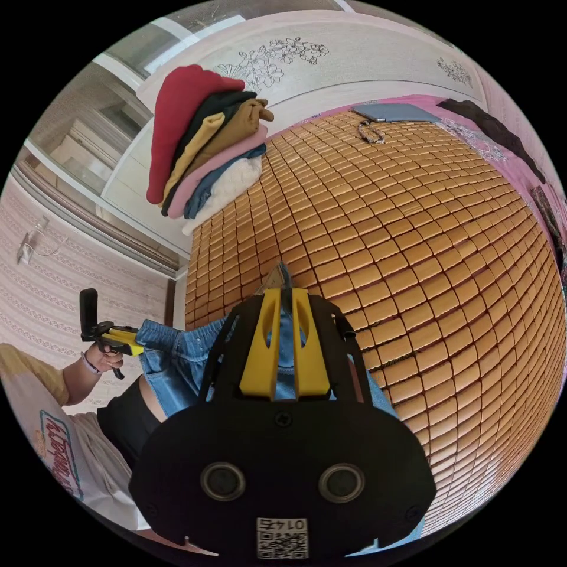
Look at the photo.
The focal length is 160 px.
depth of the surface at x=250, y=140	27.9 centimetres
